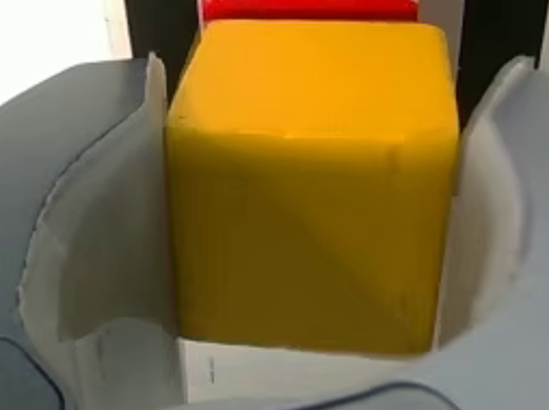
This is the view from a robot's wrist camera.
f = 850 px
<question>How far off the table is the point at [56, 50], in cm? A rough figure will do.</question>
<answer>0</answer>
